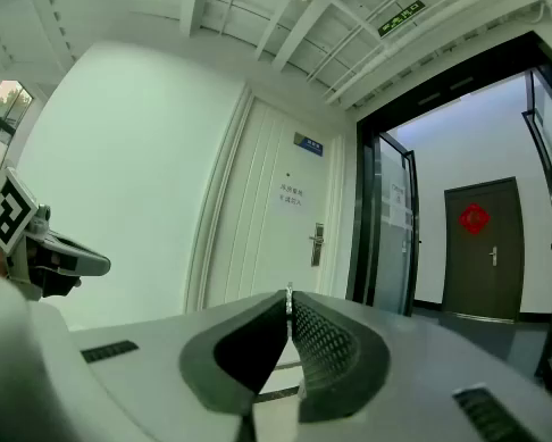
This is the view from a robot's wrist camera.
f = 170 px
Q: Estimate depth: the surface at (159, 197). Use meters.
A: 0.84 m
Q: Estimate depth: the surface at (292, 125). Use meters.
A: 1.28 m
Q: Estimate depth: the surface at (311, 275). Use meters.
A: 1.25 m
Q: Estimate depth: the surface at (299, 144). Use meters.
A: 1.29 m
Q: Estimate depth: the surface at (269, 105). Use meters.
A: 1.20 m
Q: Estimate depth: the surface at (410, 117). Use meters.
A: 1.21 m
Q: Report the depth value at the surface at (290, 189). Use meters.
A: 1.22 m
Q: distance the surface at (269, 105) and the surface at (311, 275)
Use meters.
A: 1.37 m
